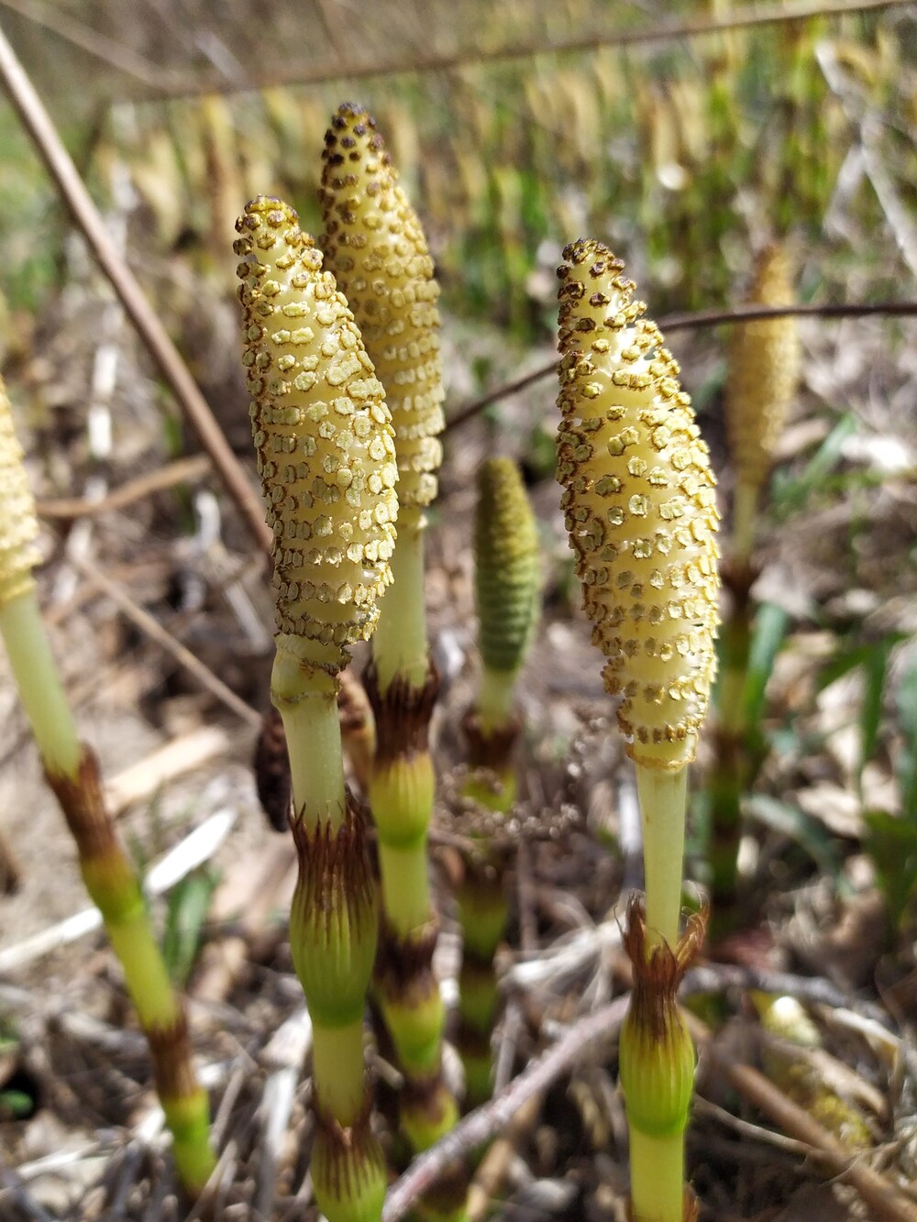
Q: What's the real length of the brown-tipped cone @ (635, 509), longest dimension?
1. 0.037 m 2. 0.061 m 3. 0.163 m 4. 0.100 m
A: 2. 0.061 m
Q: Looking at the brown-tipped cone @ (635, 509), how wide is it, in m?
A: 0.017 m
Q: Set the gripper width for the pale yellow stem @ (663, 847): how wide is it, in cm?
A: 0.5 cm
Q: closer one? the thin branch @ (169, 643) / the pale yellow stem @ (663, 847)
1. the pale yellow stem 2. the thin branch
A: 1. the pale yellow stem
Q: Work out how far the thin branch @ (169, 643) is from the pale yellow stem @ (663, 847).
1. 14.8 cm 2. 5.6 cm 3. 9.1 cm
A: 1. 14.8 cm
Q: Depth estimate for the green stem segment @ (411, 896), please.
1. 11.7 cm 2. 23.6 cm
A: 2. 23.6 cm
